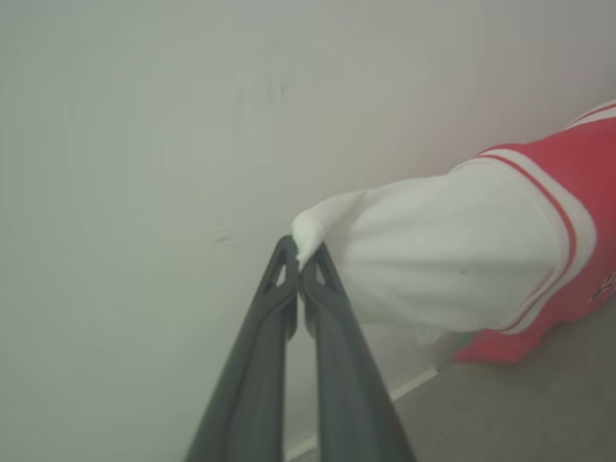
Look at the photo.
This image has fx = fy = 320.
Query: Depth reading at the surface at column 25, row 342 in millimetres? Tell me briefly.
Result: Looks like 319 millimeters.
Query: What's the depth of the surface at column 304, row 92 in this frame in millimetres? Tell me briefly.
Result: Somewhere near 258 millimeters.
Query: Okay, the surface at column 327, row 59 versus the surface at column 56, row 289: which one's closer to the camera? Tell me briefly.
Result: The surface at column 327, row 59, I think.
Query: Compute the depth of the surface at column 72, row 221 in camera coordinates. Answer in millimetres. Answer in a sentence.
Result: The surface at column 72, row 221 sits about 277 millimeters away.
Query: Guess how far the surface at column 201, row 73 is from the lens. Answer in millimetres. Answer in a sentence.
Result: It's roughly 242 millimeters from the lens.
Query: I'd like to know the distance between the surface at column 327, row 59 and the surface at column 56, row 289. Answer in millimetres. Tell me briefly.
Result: Best guess: 331 millimeters.
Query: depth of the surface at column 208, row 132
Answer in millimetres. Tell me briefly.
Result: Looks like 261 millimeters.
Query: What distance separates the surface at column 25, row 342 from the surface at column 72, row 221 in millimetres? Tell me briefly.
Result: Roughly 155 millimeters.
